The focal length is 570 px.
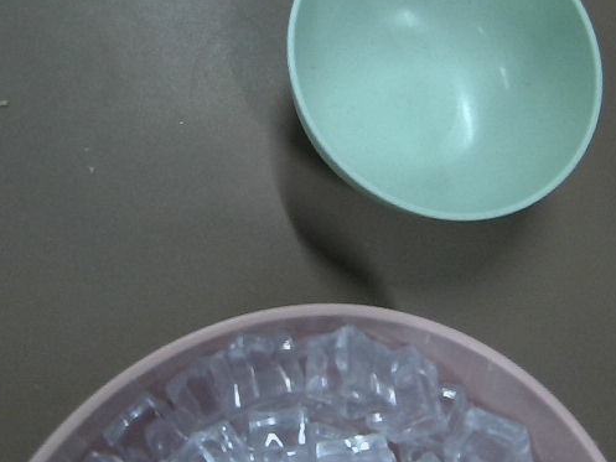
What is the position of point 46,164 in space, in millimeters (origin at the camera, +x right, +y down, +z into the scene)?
(-119, -30, 254)

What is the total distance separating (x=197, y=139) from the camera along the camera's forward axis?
268 mm

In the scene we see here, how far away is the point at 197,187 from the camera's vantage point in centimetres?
26.5

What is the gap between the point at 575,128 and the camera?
248 mm

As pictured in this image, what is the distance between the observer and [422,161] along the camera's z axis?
0.927ft

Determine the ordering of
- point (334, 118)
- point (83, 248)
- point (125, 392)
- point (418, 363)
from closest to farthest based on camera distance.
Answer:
point (125, 392), point (418, 363), point (83, 248), point (334, 118)

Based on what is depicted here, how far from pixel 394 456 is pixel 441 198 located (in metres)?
0.12

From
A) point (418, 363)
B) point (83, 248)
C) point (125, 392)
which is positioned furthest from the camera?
point (83, 248)

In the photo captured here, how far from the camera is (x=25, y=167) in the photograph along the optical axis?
0.25m

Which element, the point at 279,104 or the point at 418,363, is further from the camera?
the point at 279,104

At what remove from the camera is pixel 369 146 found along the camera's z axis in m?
0.28

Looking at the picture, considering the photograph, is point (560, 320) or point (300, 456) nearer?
point (300, 456)

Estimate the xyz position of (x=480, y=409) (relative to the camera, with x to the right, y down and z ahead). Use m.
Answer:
(0.059, 0.061, 0.203)

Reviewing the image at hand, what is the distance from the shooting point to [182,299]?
0.26 metres

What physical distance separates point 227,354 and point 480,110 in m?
0.18

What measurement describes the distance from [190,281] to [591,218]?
0.675ft

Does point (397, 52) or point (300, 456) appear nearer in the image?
point (300, 456)

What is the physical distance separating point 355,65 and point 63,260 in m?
0.17

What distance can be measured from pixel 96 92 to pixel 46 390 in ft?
0.44

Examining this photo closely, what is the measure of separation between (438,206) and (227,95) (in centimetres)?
11.2

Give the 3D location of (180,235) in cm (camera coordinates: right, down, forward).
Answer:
(-5.9, 0.2, 26.1)

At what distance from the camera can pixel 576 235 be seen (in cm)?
29.9

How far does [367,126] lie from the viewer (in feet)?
0.92
